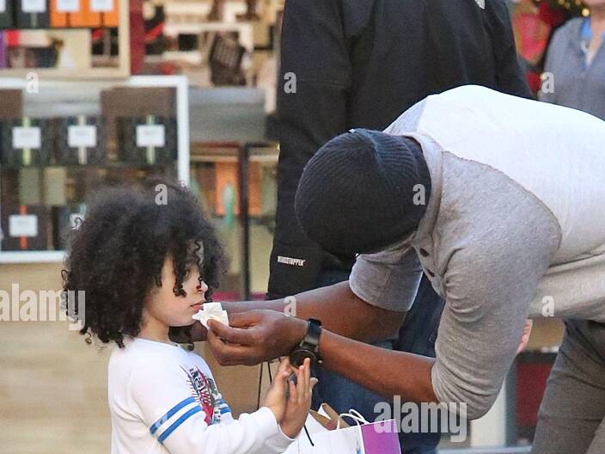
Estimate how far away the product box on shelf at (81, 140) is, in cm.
1128.1
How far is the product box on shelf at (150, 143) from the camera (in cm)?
1135.2
